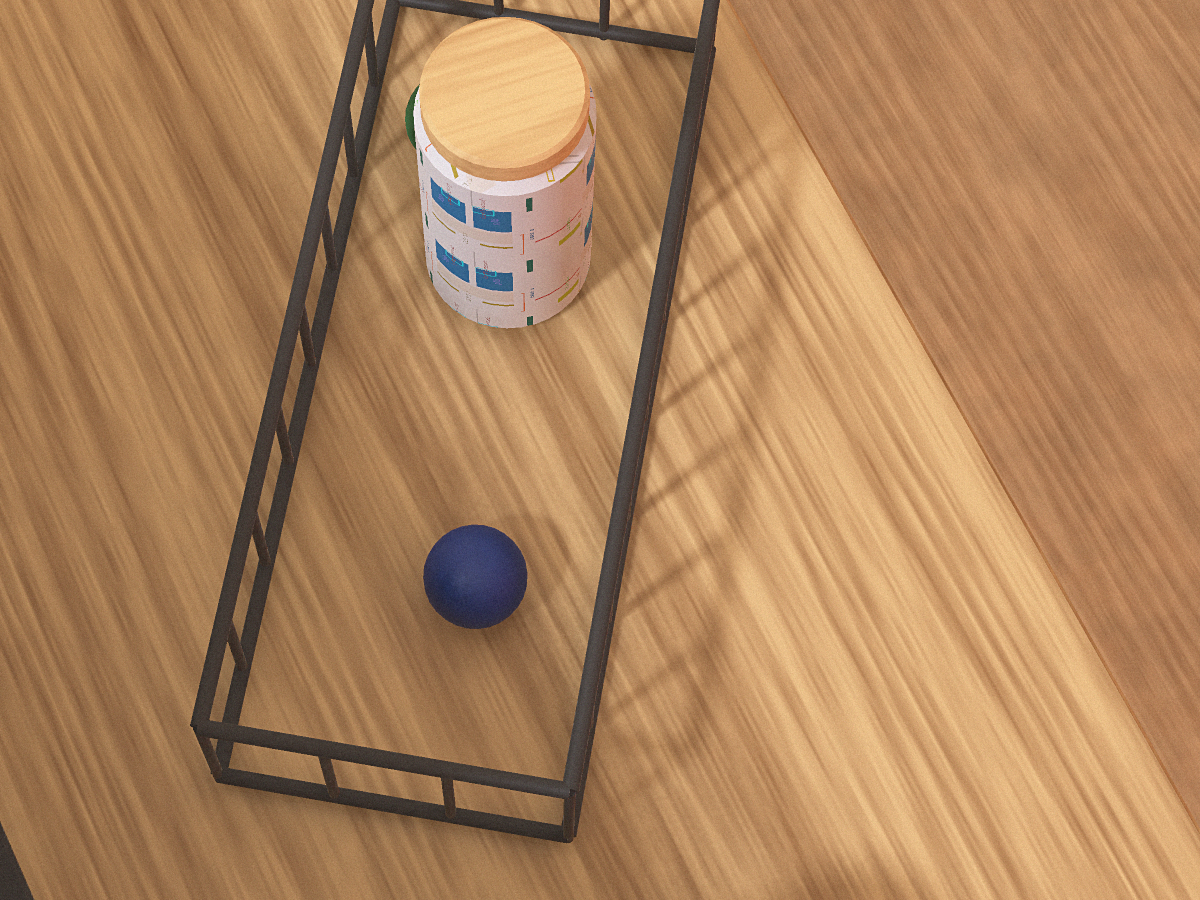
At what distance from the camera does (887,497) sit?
1193 millimetres

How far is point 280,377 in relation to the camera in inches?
44.17

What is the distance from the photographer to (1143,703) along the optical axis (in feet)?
6.685

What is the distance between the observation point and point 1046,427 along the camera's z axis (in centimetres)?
211.4

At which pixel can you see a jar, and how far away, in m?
(506, 171), 1.079 m

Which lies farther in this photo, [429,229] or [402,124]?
[402,124]

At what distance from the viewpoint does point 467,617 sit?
1140 mm

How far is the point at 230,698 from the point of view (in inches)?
45.19

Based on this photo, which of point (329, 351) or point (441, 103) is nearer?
point (441, 103)

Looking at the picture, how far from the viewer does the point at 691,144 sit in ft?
3.819

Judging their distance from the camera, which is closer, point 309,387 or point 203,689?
point 203,689

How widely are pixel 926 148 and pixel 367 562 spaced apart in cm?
111.5

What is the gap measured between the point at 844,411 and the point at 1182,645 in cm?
92.0

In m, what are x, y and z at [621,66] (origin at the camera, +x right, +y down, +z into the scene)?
(0.010, -0.172, 1.265)

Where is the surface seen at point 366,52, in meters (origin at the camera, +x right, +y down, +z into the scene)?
(-0.102, -0.173, 1.223)

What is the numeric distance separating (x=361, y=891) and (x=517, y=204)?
0.924ft

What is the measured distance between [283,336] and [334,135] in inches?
3.62

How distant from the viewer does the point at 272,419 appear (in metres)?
1.116
